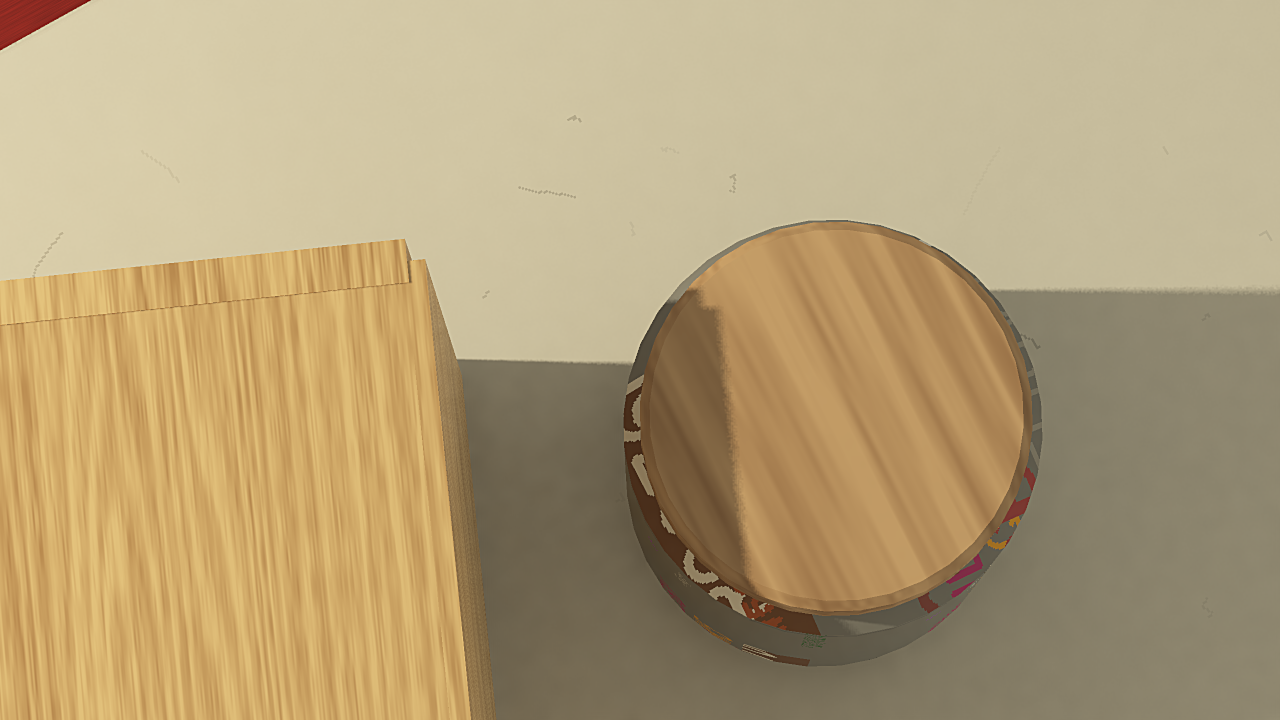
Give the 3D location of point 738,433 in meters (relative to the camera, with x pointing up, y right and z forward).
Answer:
(-0.015, 0.020, 0.933)

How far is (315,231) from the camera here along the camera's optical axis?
105.6cm

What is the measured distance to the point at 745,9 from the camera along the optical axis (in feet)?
3.488

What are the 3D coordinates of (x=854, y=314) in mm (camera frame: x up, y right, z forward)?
(9, 44, 936)

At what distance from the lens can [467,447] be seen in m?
1.037

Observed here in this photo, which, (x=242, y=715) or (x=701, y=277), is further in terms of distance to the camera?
(x=701, y=277)

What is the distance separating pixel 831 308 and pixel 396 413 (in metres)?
0.104

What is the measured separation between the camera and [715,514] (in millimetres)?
931

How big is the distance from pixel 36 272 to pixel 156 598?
0.196 metres

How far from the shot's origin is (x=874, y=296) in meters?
0.937

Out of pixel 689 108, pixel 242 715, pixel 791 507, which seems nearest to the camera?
pixel 242 715

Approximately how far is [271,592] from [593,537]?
18.0 centimetres

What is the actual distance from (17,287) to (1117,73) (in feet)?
0.967

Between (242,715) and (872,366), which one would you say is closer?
(242,715)

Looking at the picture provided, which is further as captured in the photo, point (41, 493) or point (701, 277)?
point (701, 277)

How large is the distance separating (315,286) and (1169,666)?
255 mm

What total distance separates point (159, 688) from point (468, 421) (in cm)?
19.0

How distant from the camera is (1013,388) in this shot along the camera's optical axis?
3.065 ft

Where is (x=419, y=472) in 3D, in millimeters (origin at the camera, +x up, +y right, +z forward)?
(-22, -42, 880)

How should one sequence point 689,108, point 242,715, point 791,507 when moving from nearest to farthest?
point 242,715
point 791,507
point 689,108

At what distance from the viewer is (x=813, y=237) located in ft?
3.080

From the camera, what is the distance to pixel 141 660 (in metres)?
0.875

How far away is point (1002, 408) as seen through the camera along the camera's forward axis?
3.063 ft
